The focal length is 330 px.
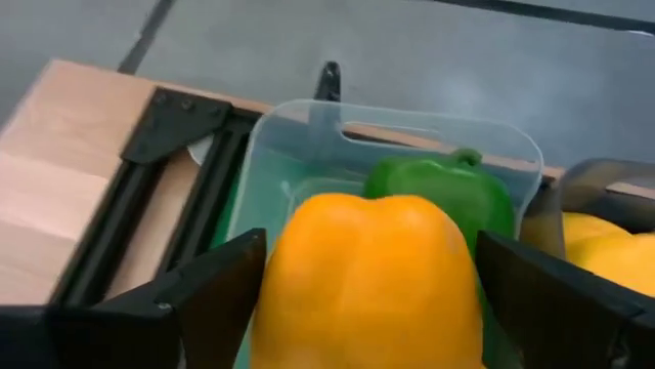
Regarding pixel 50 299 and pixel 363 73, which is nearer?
pixel 50 299

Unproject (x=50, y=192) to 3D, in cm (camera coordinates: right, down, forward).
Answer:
(-20.3, 0.3, 23.7)

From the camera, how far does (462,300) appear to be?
0.091m

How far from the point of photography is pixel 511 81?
1260mm

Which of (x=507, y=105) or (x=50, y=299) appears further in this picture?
(x=507, y=105)

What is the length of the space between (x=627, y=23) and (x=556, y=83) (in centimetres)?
46.7

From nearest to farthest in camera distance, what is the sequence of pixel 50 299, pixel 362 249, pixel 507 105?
pixel 362 249 < pixel 50 299 < pixel 507 105

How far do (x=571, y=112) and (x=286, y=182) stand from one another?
138.4cm

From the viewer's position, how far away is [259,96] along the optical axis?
47.91 inches

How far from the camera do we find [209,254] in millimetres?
85

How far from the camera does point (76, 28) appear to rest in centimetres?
135.2

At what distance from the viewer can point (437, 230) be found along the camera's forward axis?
0.304 feet

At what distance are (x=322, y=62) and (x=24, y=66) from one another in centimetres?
116.0

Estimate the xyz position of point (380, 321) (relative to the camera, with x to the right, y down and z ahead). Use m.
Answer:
(0.013, 0.035, 0.086)

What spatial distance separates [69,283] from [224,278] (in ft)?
0.632

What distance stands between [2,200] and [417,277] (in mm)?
298

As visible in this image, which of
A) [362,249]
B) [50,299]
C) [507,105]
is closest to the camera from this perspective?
[362,249]

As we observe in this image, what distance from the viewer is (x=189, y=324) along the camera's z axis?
0.064 meters

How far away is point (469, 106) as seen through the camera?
1215 millimetres

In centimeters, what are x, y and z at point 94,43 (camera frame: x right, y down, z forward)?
(-95.0, -58.0, 131.9)

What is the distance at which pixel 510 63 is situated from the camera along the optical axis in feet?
4.245

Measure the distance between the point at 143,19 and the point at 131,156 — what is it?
147.9 centimetres
